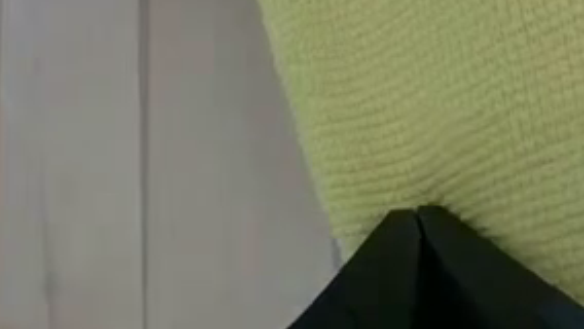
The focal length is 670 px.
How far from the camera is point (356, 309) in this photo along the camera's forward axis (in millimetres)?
71

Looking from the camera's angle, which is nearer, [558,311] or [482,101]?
[558,311]

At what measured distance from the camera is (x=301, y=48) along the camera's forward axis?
0.12 metres

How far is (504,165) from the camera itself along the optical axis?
0.09 m

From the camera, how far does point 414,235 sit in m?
0.09

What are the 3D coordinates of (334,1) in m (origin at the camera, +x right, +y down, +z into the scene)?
(0.007, -0.028, 0.113)

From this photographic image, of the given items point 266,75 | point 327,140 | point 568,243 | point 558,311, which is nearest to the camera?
point 558,311

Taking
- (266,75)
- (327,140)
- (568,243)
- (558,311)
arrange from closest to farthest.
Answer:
(558,311)
(568,243)
(327,140)
(266,75)

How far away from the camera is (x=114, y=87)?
155 millimetres

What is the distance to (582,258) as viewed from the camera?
0.09 meters

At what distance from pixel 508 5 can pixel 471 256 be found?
3.8cm

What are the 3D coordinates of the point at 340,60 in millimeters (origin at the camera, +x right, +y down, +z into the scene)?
(8, -18, 112)

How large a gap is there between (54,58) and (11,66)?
14 mm

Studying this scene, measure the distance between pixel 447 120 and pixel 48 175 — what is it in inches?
3.94

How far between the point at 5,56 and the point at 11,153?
0.03 metres

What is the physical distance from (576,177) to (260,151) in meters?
0.07

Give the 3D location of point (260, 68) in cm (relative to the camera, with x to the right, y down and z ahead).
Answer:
(-0.6, -2.0, 13.7)

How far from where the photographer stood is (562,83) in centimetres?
9.0

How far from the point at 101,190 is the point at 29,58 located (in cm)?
4.2

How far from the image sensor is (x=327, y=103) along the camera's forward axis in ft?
0.37

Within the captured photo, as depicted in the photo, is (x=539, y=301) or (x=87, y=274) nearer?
(x=539, y=301)

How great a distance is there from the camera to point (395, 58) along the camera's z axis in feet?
0.35

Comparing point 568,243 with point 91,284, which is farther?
point 91,284
